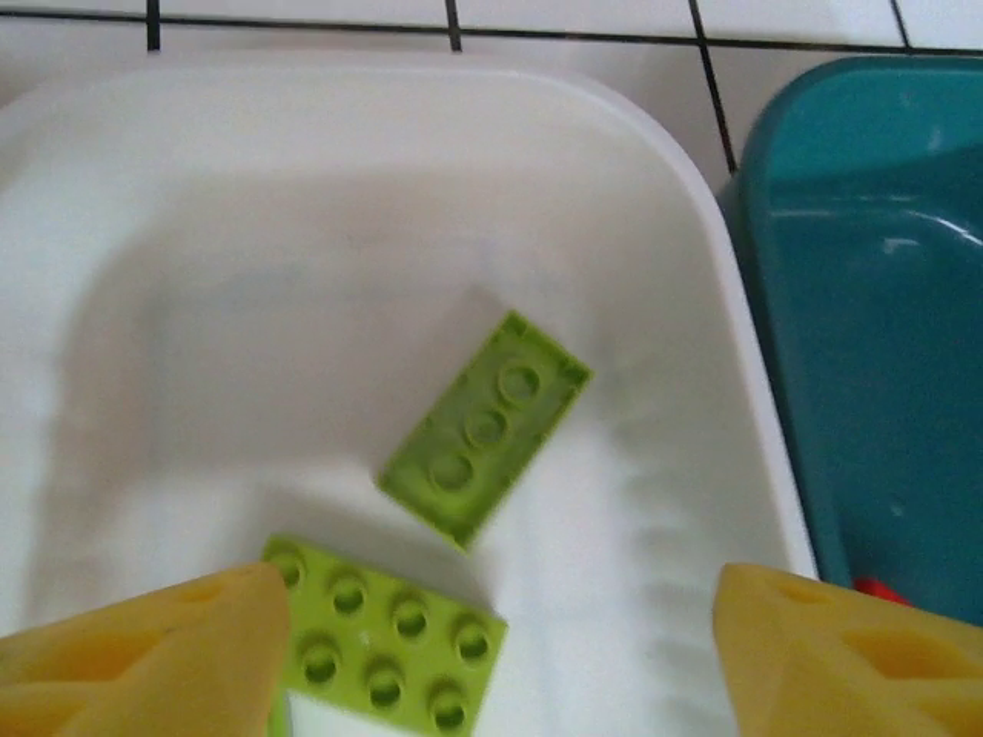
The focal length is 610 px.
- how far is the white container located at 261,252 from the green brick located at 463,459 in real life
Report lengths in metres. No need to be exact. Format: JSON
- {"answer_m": 0.08}
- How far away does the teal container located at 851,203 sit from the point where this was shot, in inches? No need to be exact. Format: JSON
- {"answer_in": 9}
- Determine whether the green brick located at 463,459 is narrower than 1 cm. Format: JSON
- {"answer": false}
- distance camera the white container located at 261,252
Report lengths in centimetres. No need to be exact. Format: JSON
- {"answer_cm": 18}
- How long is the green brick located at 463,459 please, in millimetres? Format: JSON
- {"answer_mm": 62}
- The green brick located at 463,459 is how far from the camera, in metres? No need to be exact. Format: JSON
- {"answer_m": 0.16}
